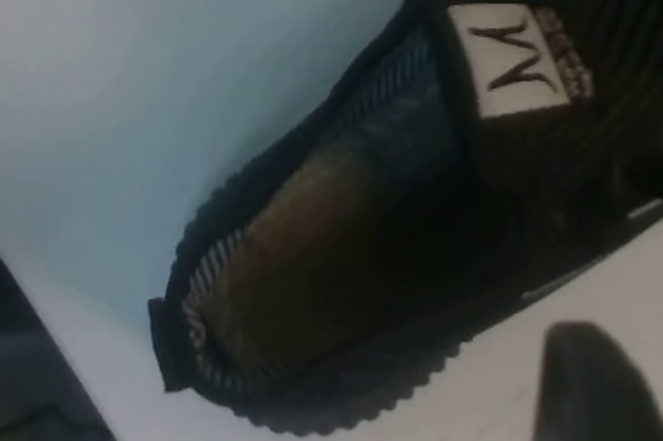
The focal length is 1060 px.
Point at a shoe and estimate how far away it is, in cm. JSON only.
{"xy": [651, 62], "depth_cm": 26.0}
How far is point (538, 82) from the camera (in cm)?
25.3
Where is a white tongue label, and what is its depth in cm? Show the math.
Location: (516, 78)
Endpoints: (494, 4), (526, 110)
Size in pixels = sqrt((526 - 494)^2 + (110 - 4)^2) = 111 px
Physical size: about 2.8 cm
Distance = focal length * physical size / size in pixels = 1060 * 2.8 / 111 = 26.7 cm
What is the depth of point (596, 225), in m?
0.262
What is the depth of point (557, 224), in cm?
26.0
